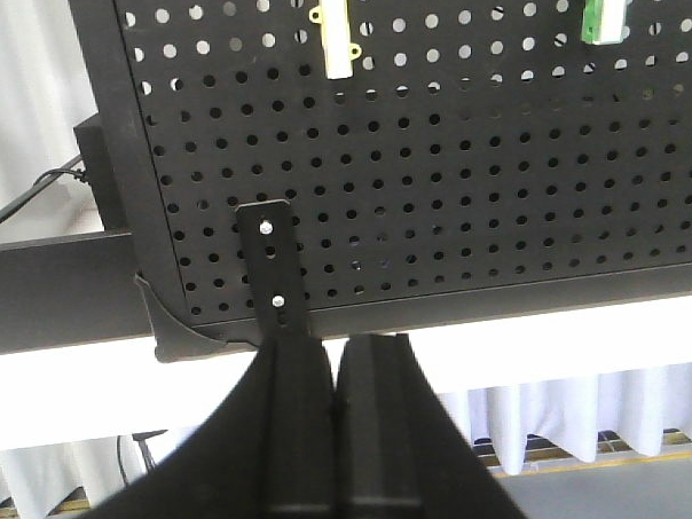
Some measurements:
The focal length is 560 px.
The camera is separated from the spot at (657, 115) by 30cm.
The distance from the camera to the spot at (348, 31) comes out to 26cm.
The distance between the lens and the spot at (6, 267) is 34cm.
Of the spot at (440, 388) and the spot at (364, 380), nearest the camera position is the spot at (364, 380).
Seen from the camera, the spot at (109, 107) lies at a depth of 27cm.
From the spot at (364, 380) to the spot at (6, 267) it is 32cm.
